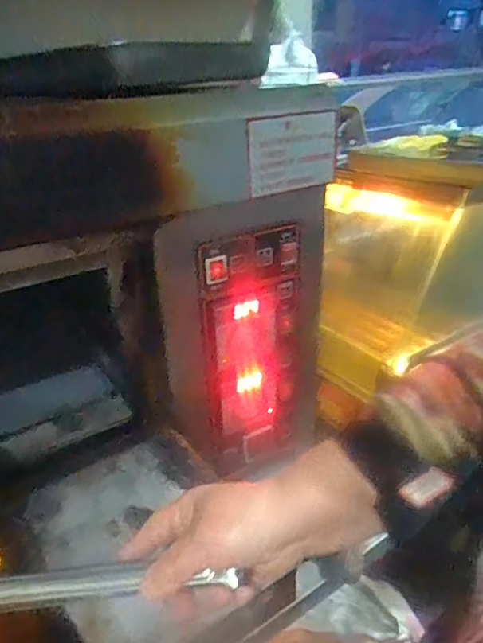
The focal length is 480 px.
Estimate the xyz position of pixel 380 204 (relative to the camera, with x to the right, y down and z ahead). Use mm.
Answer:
(233, -197, 804)

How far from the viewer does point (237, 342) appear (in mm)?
632

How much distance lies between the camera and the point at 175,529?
333mm

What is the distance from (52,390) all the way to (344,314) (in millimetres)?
637

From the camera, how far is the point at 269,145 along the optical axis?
547 millimetres

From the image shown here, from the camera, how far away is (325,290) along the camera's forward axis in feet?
3.432

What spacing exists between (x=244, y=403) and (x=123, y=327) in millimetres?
204

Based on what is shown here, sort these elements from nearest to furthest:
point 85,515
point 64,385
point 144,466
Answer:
point 85,515
point 144,466
point 64,385

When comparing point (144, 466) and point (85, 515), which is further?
point (144, 466)

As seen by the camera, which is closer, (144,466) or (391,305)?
(144,466)

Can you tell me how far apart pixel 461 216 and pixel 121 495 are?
654 millimetres

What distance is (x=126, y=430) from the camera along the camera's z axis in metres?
0.633

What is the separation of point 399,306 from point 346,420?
0.917 ft

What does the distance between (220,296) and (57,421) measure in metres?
0.292

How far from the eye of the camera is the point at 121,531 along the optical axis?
48.6 centimetres

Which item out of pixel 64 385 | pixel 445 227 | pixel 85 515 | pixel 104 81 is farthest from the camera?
pixel 445 227

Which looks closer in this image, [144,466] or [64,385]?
[144,466]

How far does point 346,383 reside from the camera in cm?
87.9

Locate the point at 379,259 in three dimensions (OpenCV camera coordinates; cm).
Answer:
(26.6, -12.0, 92.1)

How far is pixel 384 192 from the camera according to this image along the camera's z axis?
0.793 m

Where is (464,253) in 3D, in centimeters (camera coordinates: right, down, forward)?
(40.6, -12.4, 87.3)

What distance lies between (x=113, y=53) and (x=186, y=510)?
390 mm

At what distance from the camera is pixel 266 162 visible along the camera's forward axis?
1.848 feet
